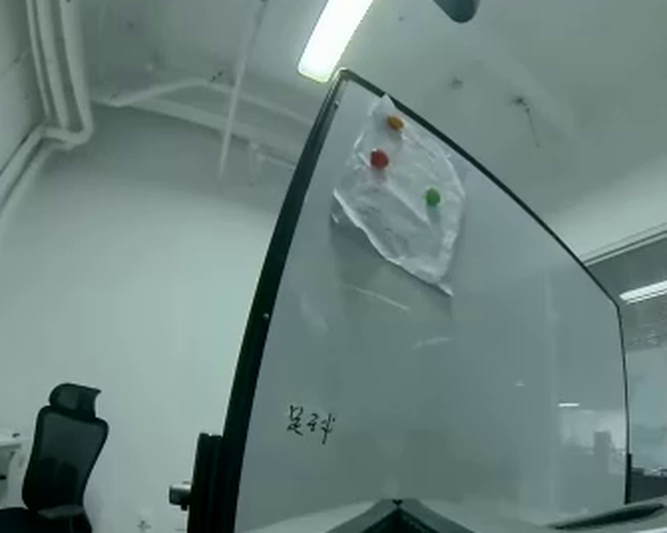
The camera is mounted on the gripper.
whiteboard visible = yes
